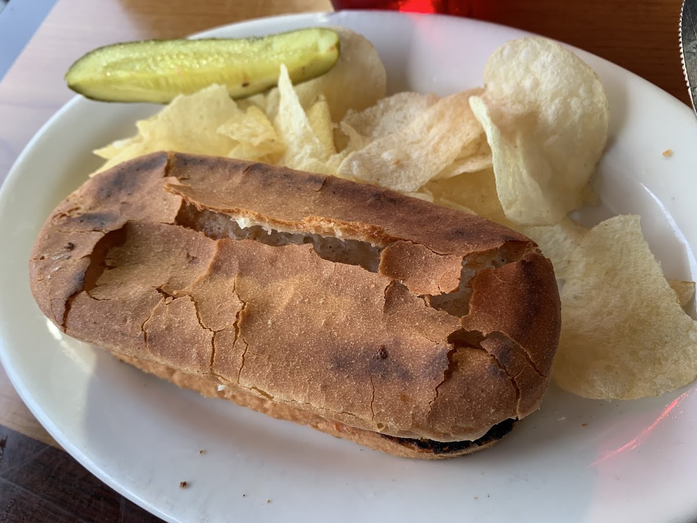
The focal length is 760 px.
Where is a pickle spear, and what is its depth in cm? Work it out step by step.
Location: (201, 65)
Endpoints: (65, 78), (337, 51)
Size in pixels = √((337 - 65)² + (78 - 51)²) = 273 px
Real size ≈ 11.6 cm
Depth = focal length × real size / size in pixels = 760 × 11.6 / 273 = 32.3 cm
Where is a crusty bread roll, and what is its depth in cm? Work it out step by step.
Location: (306, 299)
Endpoints: (42, 236), (553, 358)
Size in pixels = √((553 - 42)² + (358 - 236)²) = 525 px
Real size ≈ 16.4 cm
Depth = focal length × real size / size in pixels = 760 × 16.4 / 525 = 23.7 cm
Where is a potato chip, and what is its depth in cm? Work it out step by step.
Location: (541, 128)
Endpoints: (537, 38), (546, 224)
Size in pixels = √((546 - 537)² + (224 - 38)²) = 186 px
Real size ≈ 6.9 cm
Depth = focal length × real size / size in pixels = 760 × 6.9 / 186 = 28.2 cm
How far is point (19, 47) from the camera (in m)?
0.421
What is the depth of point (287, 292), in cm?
23.7
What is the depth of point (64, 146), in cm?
33.9
